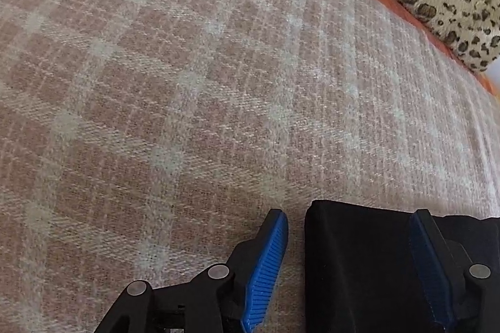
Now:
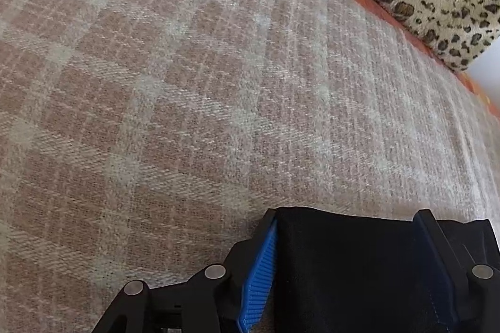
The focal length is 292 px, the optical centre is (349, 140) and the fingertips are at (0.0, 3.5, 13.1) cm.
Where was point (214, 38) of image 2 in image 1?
[251, 38]
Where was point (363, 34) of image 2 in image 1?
[388, 35]
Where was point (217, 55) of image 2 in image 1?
[255, 53]
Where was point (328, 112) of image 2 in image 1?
[357, 110]
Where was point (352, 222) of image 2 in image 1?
[375, 215]
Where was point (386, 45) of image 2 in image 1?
[410, 46]
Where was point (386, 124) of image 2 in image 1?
[410, 123]
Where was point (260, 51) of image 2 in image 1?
[294, 51]
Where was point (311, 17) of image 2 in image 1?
[340, 18]
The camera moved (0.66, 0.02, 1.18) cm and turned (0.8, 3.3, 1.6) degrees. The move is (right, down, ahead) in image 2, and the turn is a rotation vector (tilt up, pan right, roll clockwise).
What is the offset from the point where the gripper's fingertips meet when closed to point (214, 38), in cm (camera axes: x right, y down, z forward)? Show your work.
Same point in image 1: (251, 38)
Lens distortion: too large to triangulate
Estimated depth: about 13.8 cm
Right of the camera: about -7.3 cm
Down from the camera: about -5.5 cm
Offset = (right, down, depth) - fingertips = (-7.3, -5.5, 13.8) - (0.0, 3.5, 13.1) = (-7.3, -9.0, 0.7) cm
If I closed now, would that point be between the fingertips? no
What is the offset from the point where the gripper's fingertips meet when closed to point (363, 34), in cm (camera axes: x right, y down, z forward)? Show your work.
Same point in image 1: (388, 35)
Lens distortion: small
Without the rotation = (388, 35) rotated by (-0.8, -3.3, -1.6) degrees = (368, 39)
Parallax in x = 368 - 363 = 5 px, too small to triangulate
Estimated depth: about 25.8 cm
Right of the camera: about 1.3 cm
Down from the camera: about -9.9 cm
Offset = (right, down, depth) - fingertips = (1.3, -9.9, 25.8) - (0.0, 3.5, 13.1) = (1.3, -13.4, 12.7) cm
If I closed now, would that point be between the fingertips? no
